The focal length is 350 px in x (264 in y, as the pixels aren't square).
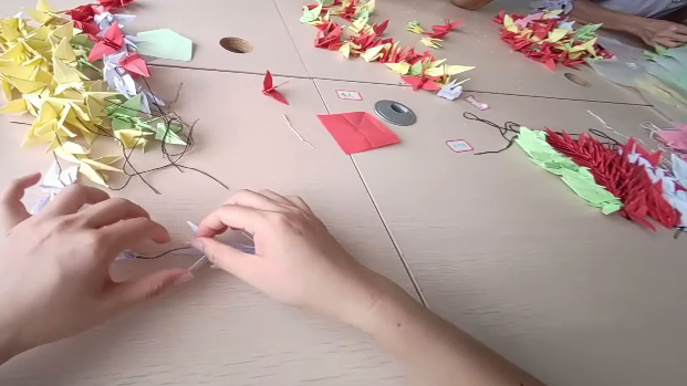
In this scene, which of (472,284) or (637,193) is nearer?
(472,284)

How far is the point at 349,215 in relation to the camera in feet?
1.244

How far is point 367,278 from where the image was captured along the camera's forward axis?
0.246m

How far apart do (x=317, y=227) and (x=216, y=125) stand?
0.670ft

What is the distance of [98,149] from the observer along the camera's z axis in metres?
0.280

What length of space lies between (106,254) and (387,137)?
37.7 centimetres

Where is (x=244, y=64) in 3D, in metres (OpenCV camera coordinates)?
(-0.133, -0.242, 0.460)

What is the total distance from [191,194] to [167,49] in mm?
281

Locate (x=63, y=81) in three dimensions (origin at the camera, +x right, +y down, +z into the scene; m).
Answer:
(-0.258, -0.137, 0.254)

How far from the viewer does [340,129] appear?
452 mm

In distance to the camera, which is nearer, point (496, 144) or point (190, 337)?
point (190, 337)

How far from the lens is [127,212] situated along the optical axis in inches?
8.58

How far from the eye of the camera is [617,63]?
104.8 centimetres

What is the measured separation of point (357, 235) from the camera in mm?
372

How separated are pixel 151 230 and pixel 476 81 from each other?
27.87 inches

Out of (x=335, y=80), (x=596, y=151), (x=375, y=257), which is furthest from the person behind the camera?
(x=596, y=151)

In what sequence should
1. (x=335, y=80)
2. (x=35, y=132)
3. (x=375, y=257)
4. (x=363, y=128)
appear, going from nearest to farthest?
(x=35, y=132) → (x=375, y=257) → (x=363, y=128) → (x=335, y=80)

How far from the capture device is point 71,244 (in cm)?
16.7

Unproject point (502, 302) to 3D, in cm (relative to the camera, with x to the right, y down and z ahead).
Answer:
(13.3, 12.7, 40.8)

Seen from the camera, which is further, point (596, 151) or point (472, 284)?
point (596, 151)

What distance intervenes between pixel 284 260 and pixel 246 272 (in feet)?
0.102

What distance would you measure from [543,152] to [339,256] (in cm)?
47.0

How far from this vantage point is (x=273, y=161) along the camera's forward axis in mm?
371
